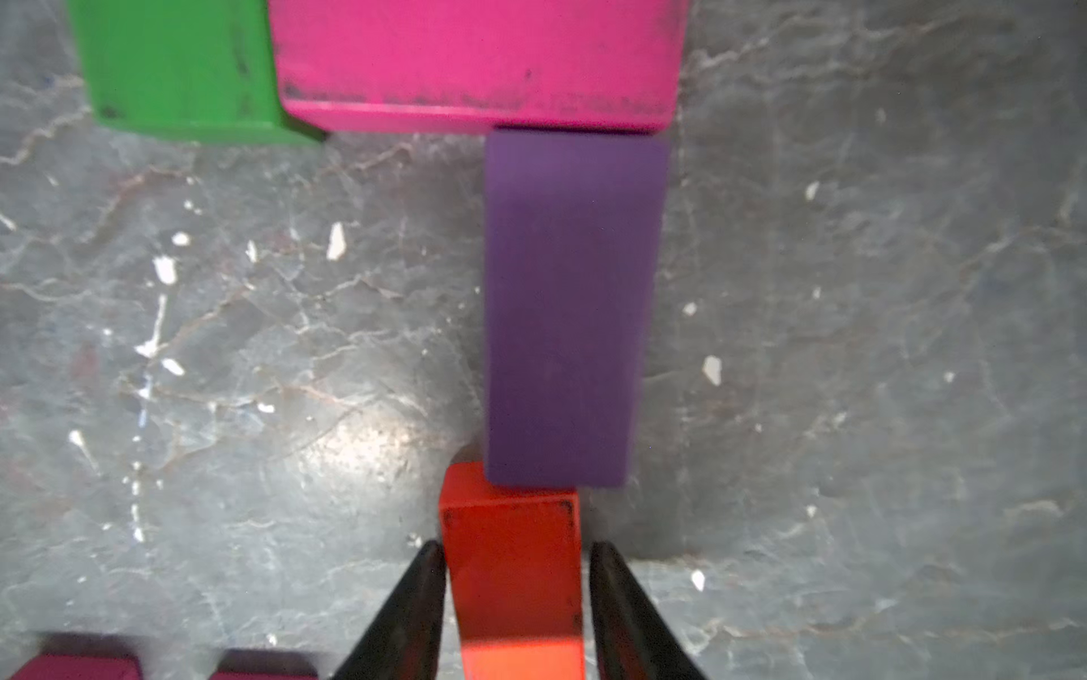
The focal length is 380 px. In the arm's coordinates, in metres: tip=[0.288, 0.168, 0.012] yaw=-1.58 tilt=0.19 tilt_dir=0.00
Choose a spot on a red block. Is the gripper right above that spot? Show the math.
Red block: pixel (510, 576)
Going straight down, the gripper lands at: (526, 558)
Gap right in the image ≈ -0.003 m
Gap up in the image ≈ 0.005 m, after correcting for the viewing angle (in raw pixels, the point is below the landing spot)
Image right, in the arm's axes = (cos(yaw), sin(yaw)) = (cos(-1.58), sin(-1.58)) = (-0.009, -1.000)
Image up, in the arm's axes = (-sin(yaw), cos(yaw)) = (1.000, -0.009)
Move = gap right × image right + gap up × image up = -0.003 × (-0.009, -1.000) + 0.005 × (1.000, -0.009) = (0.005, 0.003) m
Goal = tip + move = (0.288, 0.168) + (0.005, 0.003) = (0.293, 0.171) m
Distance to move = √(0.005² + 0.003²) = 0.006 m
Lined up (within 0.02 m)? 0.006 < 0.02, so yes
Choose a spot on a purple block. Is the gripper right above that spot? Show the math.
Purple block: pixel (564, 307)
Going straight down, the gripper lands at: (526, 558)
Gap right in the image ≈ 0.006 m
Gap up in the image ≈ 0.061 m
Image right, in the arm's axes = (cos(yaw), sin(yaw)) = (cos(-1.58), sin(-1.58)) = (-0.009, -1.000)
Image up, in the arm's axes = (-sin(yaw), cos(yaw)) = (1.000, -0.009)
Move = gap right × image right + gap up × image up = 0.006 × (-0.009, -1.000) + 0.061 × (1.000, -0.009) = (0.061, -0.007) m
Goal = tip + move = (0.288, 0.168) + (0.061, -0.007) = (0.349, 0.161) m
Distance to move = √(0.061² + (-0.007)²) = 0.061 m
Lined up (within 0.02 m)? 0.061 ≥ 0.02, so no
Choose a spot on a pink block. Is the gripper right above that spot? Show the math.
Pink block: pixel (471, 58)
Going straight down, the gripper lands at: (526, 558)
Gap right in the image ≈ -0.009 m
Gap up in the image ≈ 0.096 m
Image right, in the arm's axes = (cos(yaw), sin(yaw)) = (cos(-1.58), sin(-1.58)) = (-0.009, -1.000)
Image up, in the arm's axes = (-sin(yaw), cos(yaw)) = (1.000, -0.009)
Move = gap right × image right + gap up × image up = -0.009 × (-0.009, -1.000) + 0.096 × (1.000, -0.009) = (0.096, 0.008) m
Goal = tip + move = (0.288, 0.168) + (0.096, 0.008) = (0.384, 0.176) m
Distance to move = √(0.096² + 0.008²) = 0.096 m
Lined up (within 0.02 m)? 0.096 ≥ 0.02, so no
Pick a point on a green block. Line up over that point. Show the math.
Green block: pixel (176, 63)
Going straight down, the gripper lands at: (526, 558)
Gap right in the image ≈ -0.052 m
Gap up in the image ≈ 0.096 m
Image right, in the arm's axes = (cos(yaw), sin(yaw)) = (cos(-1.58), sin(-1.58)) = (-0.009, -1.000)
Image up, in the arm's axes = (-sin(yaw), cos(yaw)) = (1.000, -0.009)
Move = gap right × image right + gap up × image up = -0.052 × (-0.009, -1.000) + 0.096 × (1.000, -0.009) = (0.096, 0.051) m
Goal = tip + move = (0.288, 0.168) + (0.096, 0.051) = (0.384, 0.219) m
Distance to move = √(0.096² + 0.051²) = 0.109 m
Lined up before the move (within 0.02 m)? 0.109 ≥ 0.02, so no
